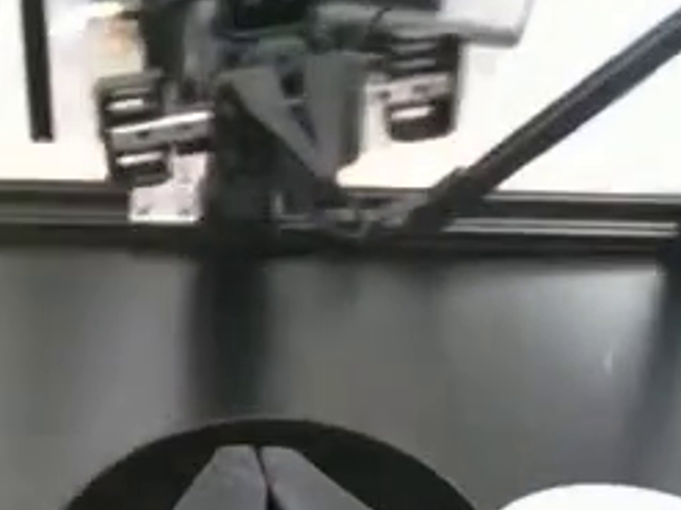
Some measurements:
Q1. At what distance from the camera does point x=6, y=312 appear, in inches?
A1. Somewhere near 22.5 in.

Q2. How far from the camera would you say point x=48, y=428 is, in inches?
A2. About 19.0 in from the camera.

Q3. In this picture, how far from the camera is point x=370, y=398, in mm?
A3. It's 543 mm away.

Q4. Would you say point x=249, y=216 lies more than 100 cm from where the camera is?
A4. no

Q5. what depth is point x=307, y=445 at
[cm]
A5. It's roughly 34.0 cm from the lens.

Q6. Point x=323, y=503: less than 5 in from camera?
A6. yes

